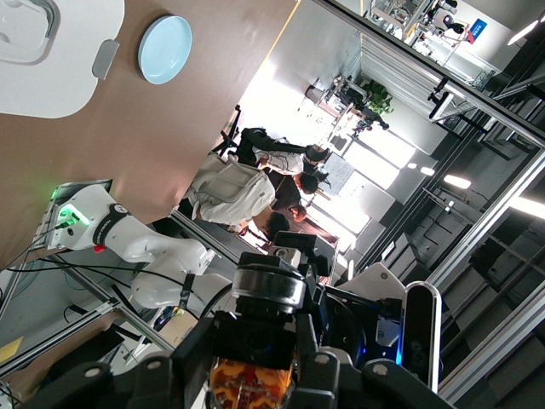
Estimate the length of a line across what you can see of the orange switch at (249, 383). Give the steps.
Real size ≈ 3.6 cm
Endpoints: (209, 383), (289, 383)
Apparent size = 289 - 209 = 80 px
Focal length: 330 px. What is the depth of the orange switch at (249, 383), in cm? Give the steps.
Depth = focal length * real size / apparent size = 330 * 3.6 / 80 = 14.8 cm
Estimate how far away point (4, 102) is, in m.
0.43
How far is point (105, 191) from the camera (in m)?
0.98
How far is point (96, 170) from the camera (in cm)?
93.8
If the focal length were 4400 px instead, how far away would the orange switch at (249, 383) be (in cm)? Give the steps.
Depth = focal length * real size / apparent size = 4400 * 3.6 / 80 = 198.0 cm
